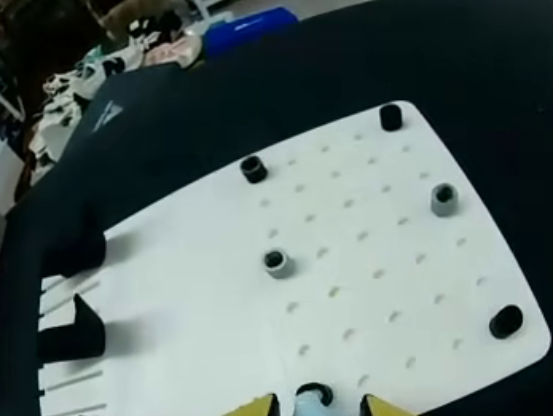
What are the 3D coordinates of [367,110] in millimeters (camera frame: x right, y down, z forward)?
(52, -59, 190)

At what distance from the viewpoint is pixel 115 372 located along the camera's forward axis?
0.510ft

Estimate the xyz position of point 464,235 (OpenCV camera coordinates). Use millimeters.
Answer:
(82, 9, 130)

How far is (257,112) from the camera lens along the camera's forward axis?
23.7 centimetres

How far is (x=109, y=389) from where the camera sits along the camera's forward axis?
0.496 ft

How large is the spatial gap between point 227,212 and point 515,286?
0.482 ft

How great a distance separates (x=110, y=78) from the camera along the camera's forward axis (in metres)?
0.703

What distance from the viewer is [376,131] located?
17.9 centimetres

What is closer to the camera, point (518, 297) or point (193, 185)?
point (518, 297)

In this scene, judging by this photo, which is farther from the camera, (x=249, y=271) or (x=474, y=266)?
(x=249, y=271)

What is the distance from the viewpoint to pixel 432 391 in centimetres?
10.2

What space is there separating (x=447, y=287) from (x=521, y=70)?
0.185m

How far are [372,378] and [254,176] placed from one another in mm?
118

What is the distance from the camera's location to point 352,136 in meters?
0.182

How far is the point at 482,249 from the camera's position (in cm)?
12.4

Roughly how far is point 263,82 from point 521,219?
208 mm

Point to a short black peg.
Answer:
(322, 394)

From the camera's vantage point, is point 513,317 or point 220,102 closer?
point 513,317
